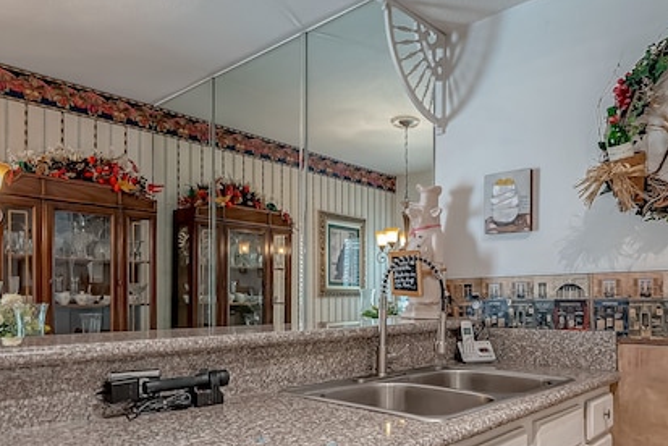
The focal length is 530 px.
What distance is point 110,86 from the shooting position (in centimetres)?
402

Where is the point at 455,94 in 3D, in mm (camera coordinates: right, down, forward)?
(593, -622, 2614)

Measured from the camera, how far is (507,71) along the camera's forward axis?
7.98ft

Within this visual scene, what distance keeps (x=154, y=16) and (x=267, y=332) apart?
2108 mm

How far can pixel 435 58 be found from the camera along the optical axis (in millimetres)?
2661

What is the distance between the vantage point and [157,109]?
4.41 meters

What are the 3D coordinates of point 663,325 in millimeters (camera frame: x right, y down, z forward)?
(1192, 372, 1857)

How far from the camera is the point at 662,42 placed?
6.30 feet

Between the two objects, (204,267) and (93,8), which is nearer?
(93,8)

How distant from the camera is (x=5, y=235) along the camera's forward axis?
3.31 meters

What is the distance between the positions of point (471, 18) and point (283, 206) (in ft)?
5.92

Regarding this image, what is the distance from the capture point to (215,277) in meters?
3.90

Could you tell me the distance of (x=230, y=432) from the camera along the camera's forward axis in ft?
3.62

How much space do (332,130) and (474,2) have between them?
4.16 ft

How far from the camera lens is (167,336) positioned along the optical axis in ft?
4.76

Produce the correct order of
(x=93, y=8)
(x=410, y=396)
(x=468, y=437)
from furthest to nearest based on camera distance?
1. (x=93, y=8)
2. (x=410, y=396)
3. (x=468, y=437)

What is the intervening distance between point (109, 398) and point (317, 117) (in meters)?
2.41

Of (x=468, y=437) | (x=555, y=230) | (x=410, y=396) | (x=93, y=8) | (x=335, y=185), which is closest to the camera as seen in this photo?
(x=468, y=437)

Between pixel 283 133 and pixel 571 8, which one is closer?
pixel 571 8

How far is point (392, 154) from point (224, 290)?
1.61 meters

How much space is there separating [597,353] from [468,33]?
1.60 metres

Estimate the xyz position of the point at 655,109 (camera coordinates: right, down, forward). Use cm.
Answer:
(118, -41, 195)

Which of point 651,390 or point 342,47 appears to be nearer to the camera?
point 651,390
